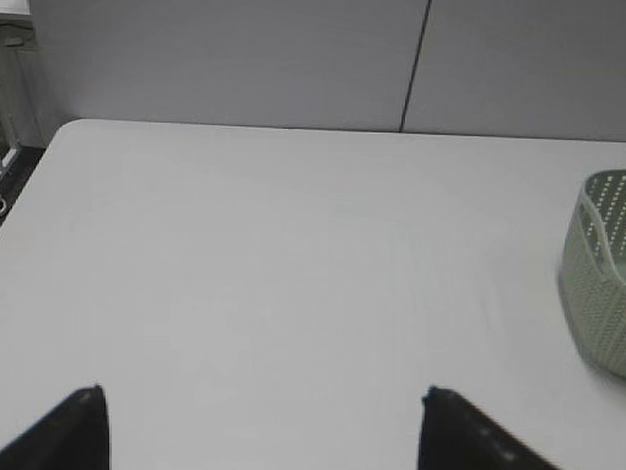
> With 600 mm more along my pointing direction, would I still be short of the basket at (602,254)? (Y/N)
N.
> Left/right offset of the basket with respect to the end effector in millimeters? Count right as positive.
254
